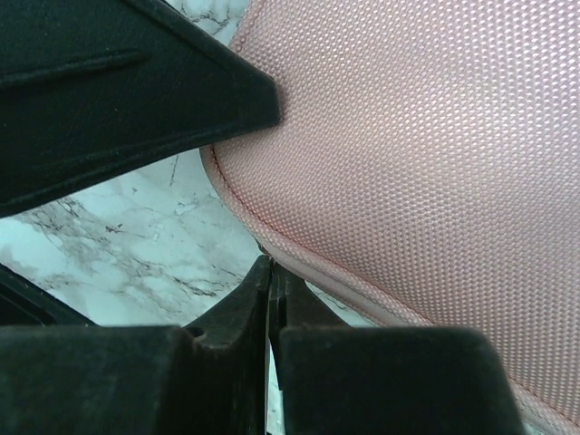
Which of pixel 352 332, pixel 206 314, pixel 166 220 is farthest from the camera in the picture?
pixel 166 220

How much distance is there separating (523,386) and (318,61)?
106 mm

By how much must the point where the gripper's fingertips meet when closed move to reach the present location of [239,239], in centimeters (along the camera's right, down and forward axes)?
(-2.5, -0.6, 6.8)

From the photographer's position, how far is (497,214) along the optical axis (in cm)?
8.9

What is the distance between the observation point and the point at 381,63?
3.66 inches

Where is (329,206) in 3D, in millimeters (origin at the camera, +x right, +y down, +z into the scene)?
(11, -4, 101)

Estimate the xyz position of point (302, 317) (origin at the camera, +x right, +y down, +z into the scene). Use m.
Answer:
(0.002, 0.023, 0.083)

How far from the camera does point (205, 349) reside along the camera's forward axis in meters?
0.04

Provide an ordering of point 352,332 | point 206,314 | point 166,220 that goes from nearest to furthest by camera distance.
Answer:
point 352,332, point 206,314, point 166,220

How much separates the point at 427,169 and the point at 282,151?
41 mm

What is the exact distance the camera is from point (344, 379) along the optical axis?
3.1cm

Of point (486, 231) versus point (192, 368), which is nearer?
point (192, 368)

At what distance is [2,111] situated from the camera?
0.07m

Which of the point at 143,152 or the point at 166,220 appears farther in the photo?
the point at 166,220

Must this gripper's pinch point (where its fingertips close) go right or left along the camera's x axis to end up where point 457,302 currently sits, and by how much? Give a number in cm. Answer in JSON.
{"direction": "right", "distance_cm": 5.2}

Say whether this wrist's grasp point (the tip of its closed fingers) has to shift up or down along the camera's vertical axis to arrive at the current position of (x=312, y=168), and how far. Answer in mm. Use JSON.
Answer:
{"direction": "up", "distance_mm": 33}

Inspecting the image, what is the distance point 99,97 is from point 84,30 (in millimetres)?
14

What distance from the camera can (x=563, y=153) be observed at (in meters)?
0.08

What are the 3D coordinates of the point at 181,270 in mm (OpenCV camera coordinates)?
(-71, 33, 231)

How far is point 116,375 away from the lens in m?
0.03

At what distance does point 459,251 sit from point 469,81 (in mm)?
43

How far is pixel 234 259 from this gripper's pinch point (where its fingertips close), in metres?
0.08

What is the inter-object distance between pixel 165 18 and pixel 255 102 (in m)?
0.03

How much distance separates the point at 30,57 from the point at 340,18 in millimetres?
73

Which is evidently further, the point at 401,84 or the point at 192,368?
the point at 401,84

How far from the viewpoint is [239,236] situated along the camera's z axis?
21.7 centimetres

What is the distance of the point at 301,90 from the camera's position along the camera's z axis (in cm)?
10.0
